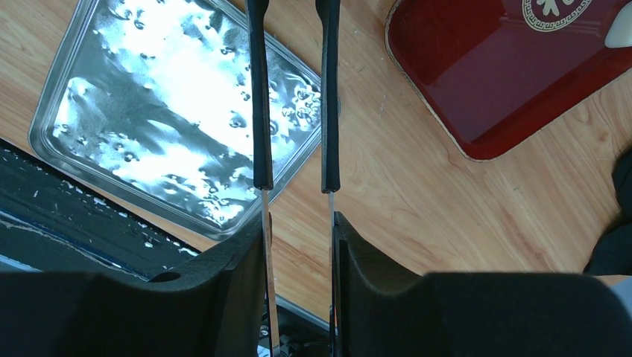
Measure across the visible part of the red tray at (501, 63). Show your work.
Real size ≈ 16.2 cm
Edges: (409, 80), (611, 80)
Size in the image = 611 - 409 = 202 px
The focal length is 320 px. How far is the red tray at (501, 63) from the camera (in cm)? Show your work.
Depth = focal length · real size / size in the image = 320 · 16.2 / 202 = 25.7 cm
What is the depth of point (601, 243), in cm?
38.3
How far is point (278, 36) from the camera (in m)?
0.232
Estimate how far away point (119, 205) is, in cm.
29.8
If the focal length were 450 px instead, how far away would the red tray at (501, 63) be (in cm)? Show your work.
Depth = focal length · real size / size in the image = 450 · 16.2 / 202 = 36.1 cm
